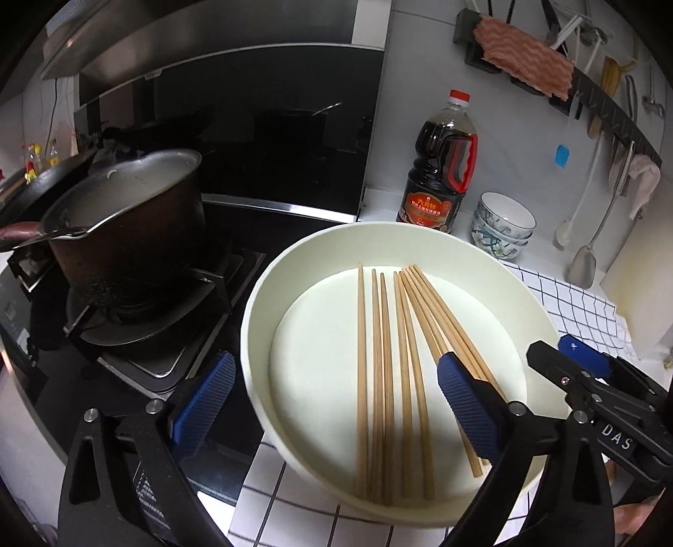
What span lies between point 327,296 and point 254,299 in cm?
10.2

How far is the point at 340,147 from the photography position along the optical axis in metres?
0.36

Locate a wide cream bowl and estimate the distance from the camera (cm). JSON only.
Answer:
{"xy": [253, 320], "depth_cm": 17.4}

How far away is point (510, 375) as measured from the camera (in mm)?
214

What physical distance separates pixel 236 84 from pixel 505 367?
0.55 metres

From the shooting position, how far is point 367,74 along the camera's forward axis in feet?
0.92

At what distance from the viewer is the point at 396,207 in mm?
480

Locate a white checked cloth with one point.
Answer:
(576, 303)

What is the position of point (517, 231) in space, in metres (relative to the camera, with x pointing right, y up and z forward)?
(0.293, 0.082, 0.338)

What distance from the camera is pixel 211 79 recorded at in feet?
0.99

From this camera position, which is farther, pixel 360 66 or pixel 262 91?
pixel 262 91

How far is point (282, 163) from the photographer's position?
400 mm

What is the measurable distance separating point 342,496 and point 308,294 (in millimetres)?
198

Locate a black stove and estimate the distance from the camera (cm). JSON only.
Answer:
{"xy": [160, 358], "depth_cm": 20.2}

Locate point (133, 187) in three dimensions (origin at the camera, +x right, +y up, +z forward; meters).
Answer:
(-0.264, 0.122, 0.241)

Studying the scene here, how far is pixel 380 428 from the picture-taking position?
171 millimetres

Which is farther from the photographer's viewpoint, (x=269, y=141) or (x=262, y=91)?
(x=269, y=141)

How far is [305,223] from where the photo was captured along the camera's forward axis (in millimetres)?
425

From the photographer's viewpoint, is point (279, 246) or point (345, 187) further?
point (345, 187)

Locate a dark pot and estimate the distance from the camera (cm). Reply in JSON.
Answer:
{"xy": [126, 236], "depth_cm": 14.2}

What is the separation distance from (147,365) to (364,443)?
0.696ft
